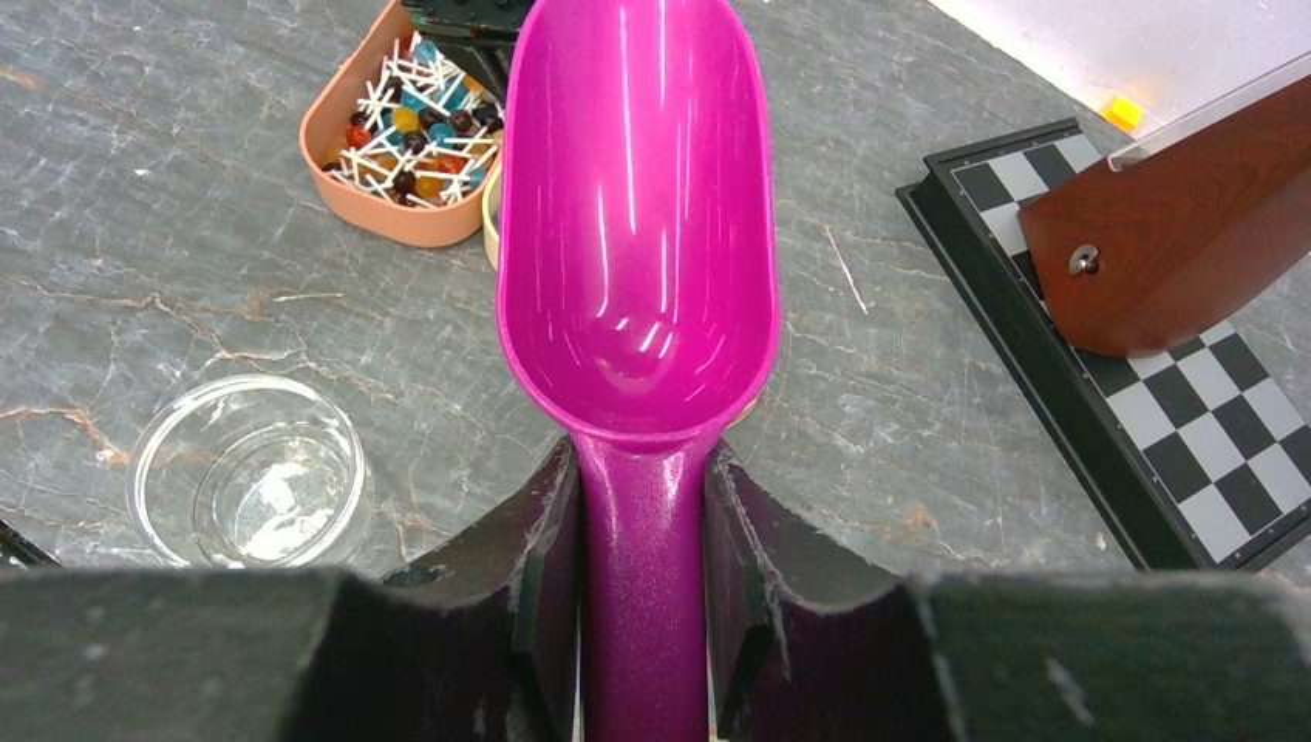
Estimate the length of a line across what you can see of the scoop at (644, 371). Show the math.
Real size ≈ 4.9 cm
Endpoints: (512, 371), (767, 371)
Size in the image = 767 − 512 = 255 px
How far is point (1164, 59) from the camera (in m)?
0.554
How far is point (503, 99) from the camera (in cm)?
36.3
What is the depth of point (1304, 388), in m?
0.506
